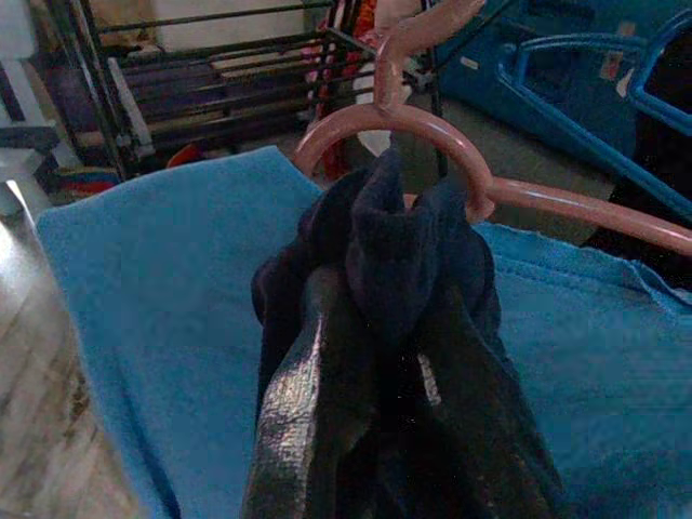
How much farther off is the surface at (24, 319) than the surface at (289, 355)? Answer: 87.5cm
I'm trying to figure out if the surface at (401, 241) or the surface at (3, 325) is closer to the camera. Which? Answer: The surface at (401, 241)
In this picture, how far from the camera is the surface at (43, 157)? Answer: 100.7cm
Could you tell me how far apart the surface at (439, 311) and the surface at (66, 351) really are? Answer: 103.1cm
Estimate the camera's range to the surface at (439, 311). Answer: 6.9cm
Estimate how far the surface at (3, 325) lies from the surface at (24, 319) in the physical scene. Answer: 3.8cm
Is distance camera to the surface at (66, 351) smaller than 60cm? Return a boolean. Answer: False
